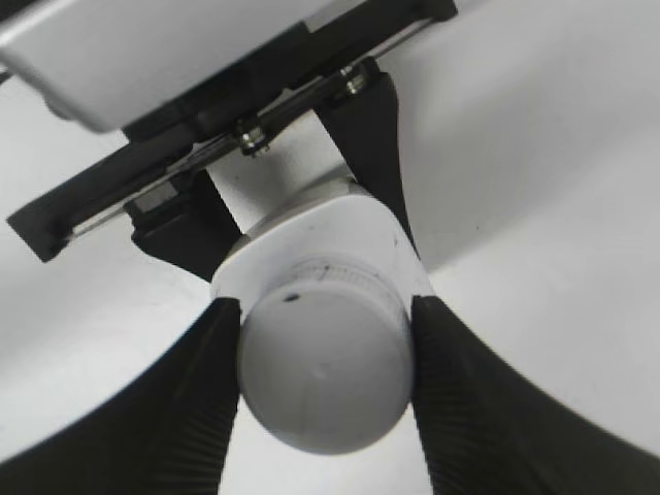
Q: The surface at (517, 267) — depth? I need it in inches. Return JSON.
A: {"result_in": 8.7}
Q: What distance separates the surface at (45, 144) from the surface at (645, 352)? I need it in inches. Return JSON.
A: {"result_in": 11.1}
Q: distance camera the surface at (173, 329)
I need it in inches. Return JSON.
A: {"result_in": 9.6}
Q: Pick the nearer of the surface at (17, 263) and the surface at (134, 113). Return JSON.
A: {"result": "surface at (134, 113)"}
Q: What is the depth value of the surface at (645, 352)? I need it in inches. Return JSON.
A: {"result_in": 8.6}
Q: What distance is the surface at (15, 354) from the camera at? I need it in inches. Return JSON.
A: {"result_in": 10.1}
Q: Please report the distance between the lens and the surface at (45, 144). I need it in inches. Return JSON.
A: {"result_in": 9.3}
